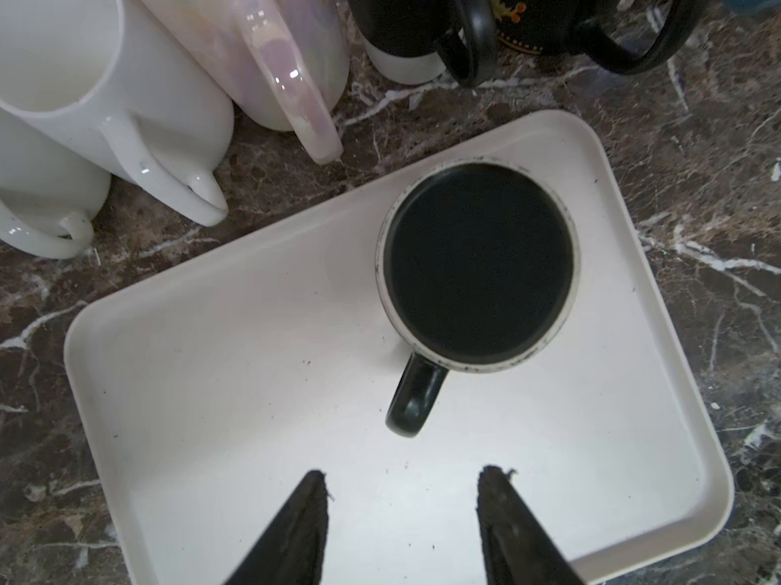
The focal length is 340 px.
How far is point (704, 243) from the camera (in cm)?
22.0
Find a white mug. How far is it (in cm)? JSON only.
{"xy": [77, 64], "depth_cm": 19.1}
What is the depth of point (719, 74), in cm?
22.3
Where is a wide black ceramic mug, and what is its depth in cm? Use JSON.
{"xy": [479, 254], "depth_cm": 13.2}
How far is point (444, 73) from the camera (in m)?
0.23
